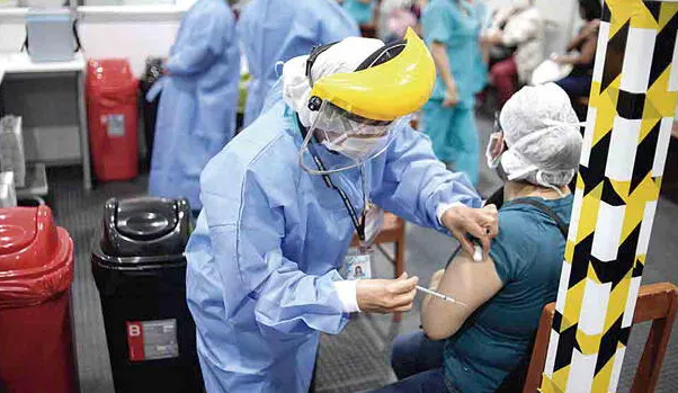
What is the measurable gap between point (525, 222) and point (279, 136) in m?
0.58

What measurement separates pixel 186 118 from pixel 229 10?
1.87 ft

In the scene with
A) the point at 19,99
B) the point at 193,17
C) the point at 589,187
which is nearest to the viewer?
the point at 589,187

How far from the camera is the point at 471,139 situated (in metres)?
4.58

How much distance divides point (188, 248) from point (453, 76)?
3007 millimetres

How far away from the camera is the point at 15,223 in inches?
84.4

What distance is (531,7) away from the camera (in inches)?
255

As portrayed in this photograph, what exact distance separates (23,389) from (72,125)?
2.84 m

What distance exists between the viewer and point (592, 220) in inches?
53.5

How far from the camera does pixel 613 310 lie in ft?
4.66

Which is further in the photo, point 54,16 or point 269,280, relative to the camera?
point 54,16

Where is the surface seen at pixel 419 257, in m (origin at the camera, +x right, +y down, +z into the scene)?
(0.40, 0.30, 3.83)

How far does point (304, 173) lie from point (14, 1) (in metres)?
3.58

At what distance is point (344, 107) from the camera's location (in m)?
1.44

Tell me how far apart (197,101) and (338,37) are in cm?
99

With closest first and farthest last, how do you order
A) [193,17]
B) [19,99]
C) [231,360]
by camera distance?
1. [231,360]
2. [193,17]
3. [19,99]

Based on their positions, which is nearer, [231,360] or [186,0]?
[231,360]

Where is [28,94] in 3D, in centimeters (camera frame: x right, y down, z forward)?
(-187, -62, 463)

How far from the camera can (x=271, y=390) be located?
183 cm

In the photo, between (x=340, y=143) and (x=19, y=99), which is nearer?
(x=340, y=143)

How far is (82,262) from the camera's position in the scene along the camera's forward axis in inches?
143

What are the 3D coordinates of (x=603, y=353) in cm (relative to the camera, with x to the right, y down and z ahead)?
(50, 30, 146)

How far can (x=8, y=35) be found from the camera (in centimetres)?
448
